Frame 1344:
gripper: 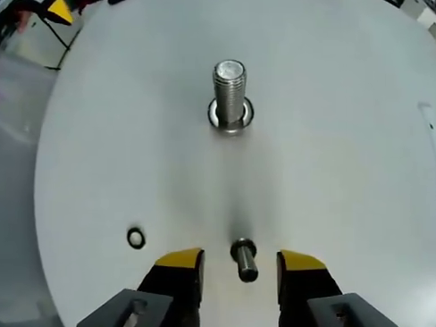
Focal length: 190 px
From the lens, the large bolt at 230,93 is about 110 mm away.
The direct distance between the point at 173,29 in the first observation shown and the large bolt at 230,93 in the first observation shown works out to 186 mm.
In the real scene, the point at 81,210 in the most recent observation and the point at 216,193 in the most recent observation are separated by 146 mm, point to point.
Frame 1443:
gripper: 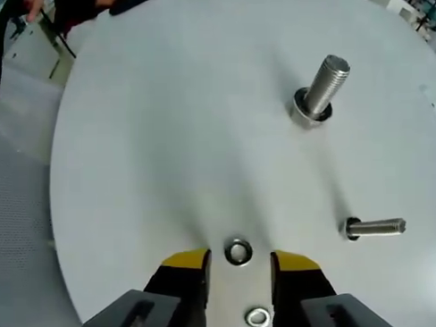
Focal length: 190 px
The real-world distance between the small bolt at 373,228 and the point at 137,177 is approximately 177 mm.
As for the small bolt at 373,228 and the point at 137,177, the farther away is the point at 137,177.
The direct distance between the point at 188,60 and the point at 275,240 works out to 191 mm.
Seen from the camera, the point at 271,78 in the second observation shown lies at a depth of 169 mm.
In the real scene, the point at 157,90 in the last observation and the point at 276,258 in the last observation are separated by 174 mm, point to point.
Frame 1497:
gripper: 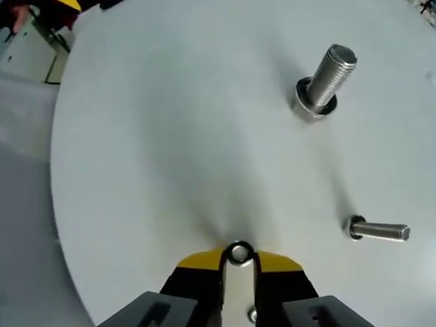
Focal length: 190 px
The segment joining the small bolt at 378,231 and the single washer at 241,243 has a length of 92 mm.
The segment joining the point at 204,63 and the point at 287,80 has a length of 78 mm.
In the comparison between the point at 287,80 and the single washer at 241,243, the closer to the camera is the single washer at 241,243.
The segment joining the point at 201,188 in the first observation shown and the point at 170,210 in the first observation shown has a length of 33 mm.
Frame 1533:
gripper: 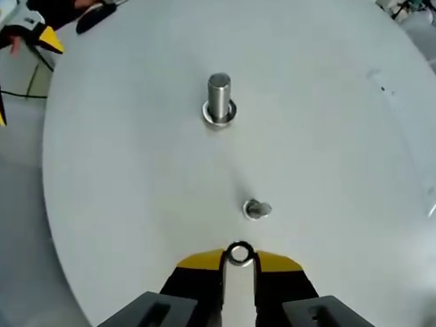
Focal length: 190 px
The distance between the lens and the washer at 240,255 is 124 mm.
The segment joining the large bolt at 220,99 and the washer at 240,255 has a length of 127 mm.
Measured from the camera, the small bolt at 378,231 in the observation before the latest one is 80 mm away.
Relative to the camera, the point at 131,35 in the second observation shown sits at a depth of 217 mm.
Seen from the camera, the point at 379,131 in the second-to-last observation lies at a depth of 129 mm.
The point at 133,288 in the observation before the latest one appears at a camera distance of 121 mm.
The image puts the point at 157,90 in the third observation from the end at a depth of 172 mm.
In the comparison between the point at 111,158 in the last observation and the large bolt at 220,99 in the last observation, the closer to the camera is the large bolt at 220,99 in the last observation.
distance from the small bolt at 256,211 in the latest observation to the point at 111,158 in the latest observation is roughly 171 mm
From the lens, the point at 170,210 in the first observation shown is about 152 mm away.
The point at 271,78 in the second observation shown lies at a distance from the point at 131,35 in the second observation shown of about 221 mm.
